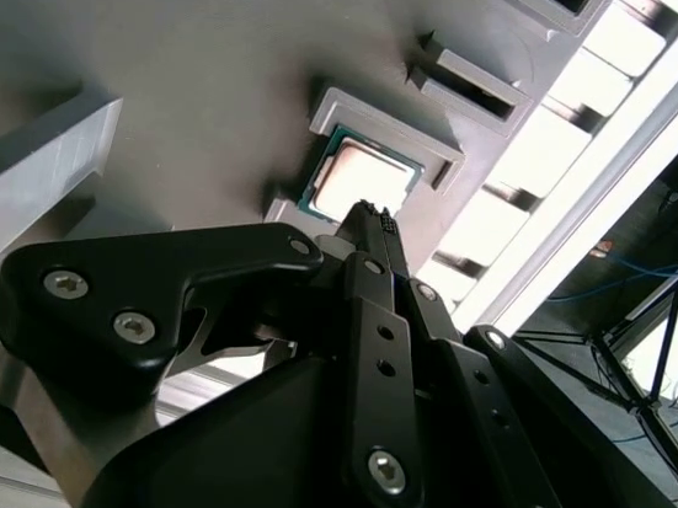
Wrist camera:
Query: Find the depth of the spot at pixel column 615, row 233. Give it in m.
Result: 1.223
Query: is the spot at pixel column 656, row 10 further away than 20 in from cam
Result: Nope.
